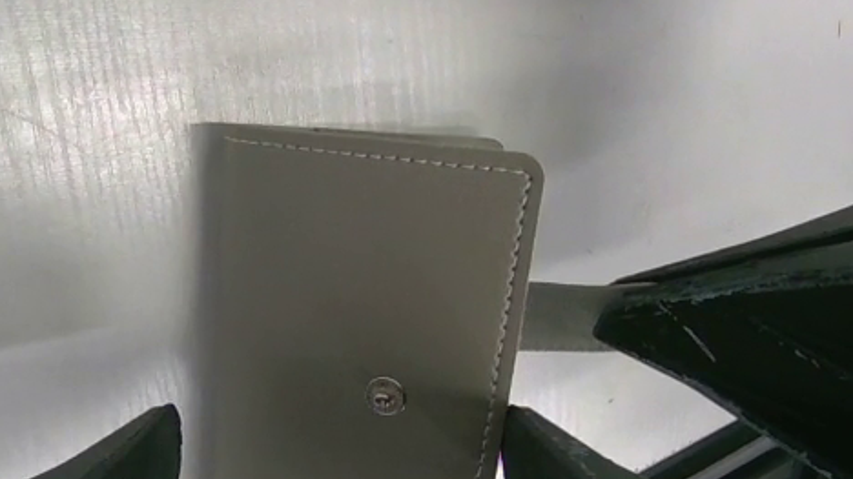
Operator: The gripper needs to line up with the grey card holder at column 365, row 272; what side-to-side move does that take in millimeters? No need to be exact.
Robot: The left/right displacement of the grey card holder at column 365, row 272 relative to the tool tip is 8 millimeters to the right.
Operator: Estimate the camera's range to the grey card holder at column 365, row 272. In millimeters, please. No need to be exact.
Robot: In this image, the depth of the grey card holder at column 365, row 272 is roughly 149 millimeters.
